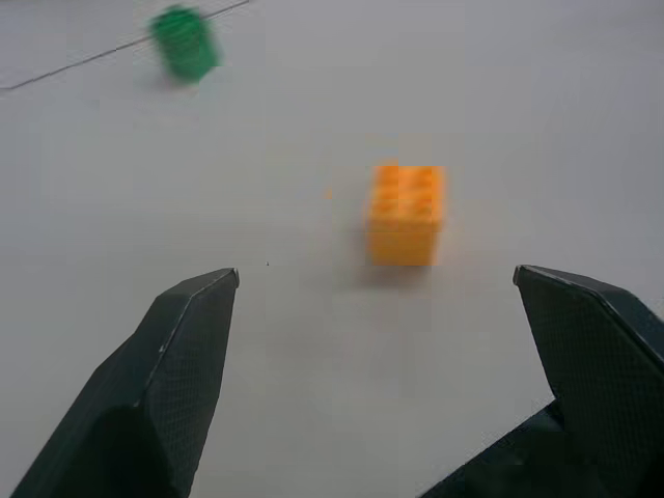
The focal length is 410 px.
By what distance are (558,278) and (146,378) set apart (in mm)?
78

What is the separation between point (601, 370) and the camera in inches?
2.69

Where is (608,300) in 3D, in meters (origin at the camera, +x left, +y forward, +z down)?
(-0.047, 0.069, 0.009)

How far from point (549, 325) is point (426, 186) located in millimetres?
93

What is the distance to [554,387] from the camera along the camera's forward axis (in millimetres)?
82

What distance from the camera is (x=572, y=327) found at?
7.6 cm

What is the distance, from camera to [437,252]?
7.00 inches

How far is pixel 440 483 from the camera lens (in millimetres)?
129

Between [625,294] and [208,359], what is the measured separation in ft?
0.25

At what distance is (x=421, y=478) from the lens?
0.420 feet

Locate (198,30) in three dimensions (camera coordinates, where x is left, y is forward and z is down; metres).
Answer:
(0.091, 0.277, -0.151)

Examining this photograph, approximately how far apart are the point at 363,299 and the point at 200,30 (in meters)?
0.23

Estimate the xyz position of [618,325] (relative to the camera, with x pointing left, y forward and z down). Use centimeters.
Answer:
(-4.6, 6.5, 1.2)

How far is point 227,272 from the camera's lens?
0.310 feet

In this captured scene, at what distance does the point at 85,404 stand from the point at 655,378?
81 millimetres

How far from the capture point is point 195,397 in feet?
0.23

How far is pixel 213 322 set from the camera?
8.1cm
